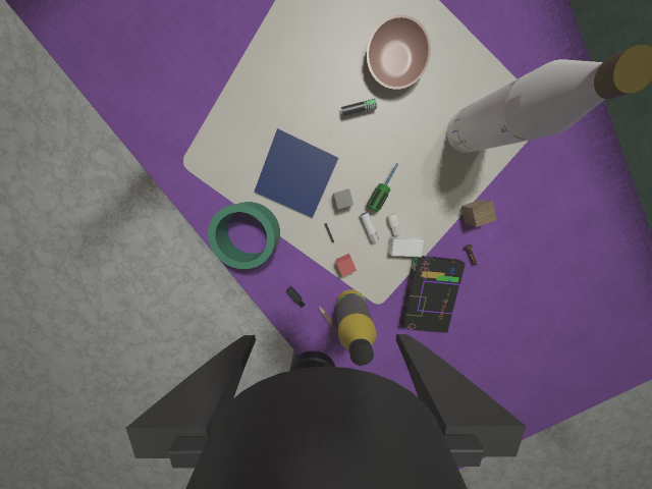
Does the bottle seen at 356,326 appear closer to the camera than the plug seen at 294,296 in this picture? Yep.
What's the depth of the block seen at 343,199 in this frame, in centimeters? About 37 centimeters.
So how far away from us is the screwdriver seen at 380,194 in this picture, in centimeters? About 37 centimeters.
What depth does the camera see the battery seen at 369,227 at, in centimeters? About 39 centimeters.
